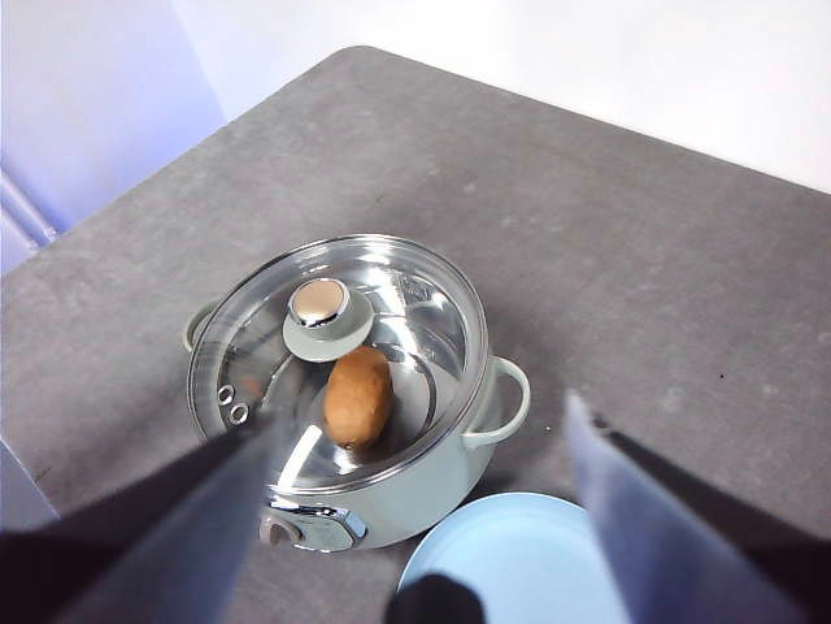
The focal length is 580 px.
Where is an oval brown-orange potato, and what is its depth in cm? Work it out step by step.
Location: (359, 390)
Edges: (348, 448), (369, 347)
Size in pixels = sqrt((369 - 348)^2 + (448 - 347)^2) = 103 px
Real size ≈ 8.6 cm
Depth = focal length * real size / size in pixels = 580 * 8.6 / 103 = 48.4 cm
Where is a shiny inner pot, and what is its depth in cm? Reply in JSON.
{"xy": [249, 380], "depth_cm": 52.4}
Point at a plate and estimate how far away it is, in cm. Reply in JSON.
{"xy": [523, 549], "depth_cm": 47.5}
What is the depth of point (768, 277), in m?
0.607
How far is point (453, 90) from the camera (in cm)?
90.3
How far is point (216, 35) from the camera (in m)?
1.367
